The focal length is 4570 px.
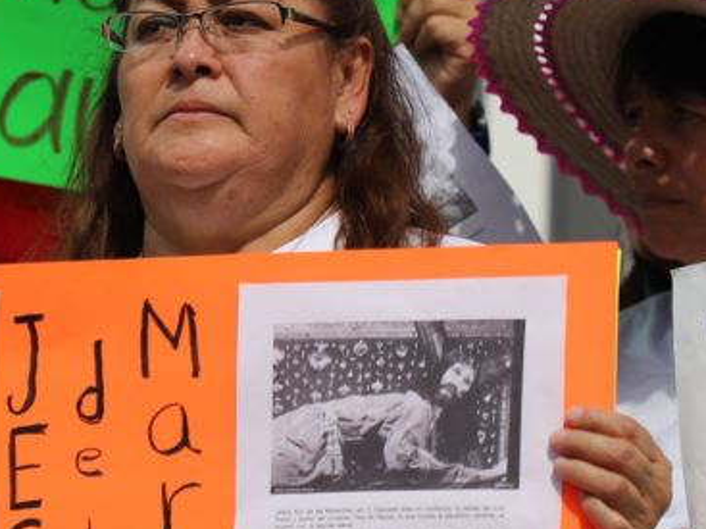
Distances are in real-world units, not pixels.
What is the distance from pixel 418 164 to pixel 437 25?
3.61 ft

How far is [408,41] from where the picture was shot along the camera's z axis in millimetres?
6224

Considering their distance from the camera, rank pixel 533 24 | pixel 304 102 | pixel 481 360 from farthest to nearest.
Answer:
pixel 533 24
pixel 304 102
pixel 481 360

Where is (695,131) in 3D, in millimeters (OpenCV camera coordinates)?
(393, -152, 5259)

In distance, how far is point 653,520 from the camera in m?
3.98

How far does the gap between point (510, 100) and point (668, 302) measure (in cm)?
54

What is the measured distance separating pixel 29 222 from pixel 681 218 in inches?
62.9

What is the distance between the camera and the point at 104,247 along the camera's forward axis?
519cm

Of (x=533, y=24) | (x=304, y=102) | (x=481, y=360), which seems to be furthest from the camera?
(x=533, y=24)

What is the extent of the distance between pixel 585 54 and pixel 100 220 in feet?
2.59

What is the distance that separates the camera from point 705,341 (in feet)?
13.7

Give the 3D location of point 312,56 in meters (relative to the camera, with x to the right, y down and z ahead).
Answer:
(-0.04, -0.22, 4.83)

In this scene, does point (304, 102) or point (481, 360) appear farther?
point (304, 102)

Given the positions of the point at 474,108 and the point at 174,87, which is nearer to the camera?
the point at 174,87

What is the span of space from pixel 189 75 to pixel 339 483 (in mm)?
804

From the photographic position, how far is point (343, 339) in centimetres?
407

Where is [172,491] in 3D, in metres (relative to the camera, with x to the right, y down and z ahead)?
(-0.16, 0.20, 4.09)

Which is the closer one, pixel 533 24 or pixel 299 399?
pixel 299 399

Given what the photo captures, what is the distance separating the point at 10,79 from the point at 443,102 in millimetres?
783

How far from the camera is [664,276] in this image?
601 centimetres

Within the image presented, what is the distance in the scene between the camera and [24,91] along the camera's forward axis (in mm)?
6361

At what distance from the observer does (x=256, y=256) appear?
164 inches

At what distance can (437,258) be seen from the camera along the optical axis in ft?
13.3
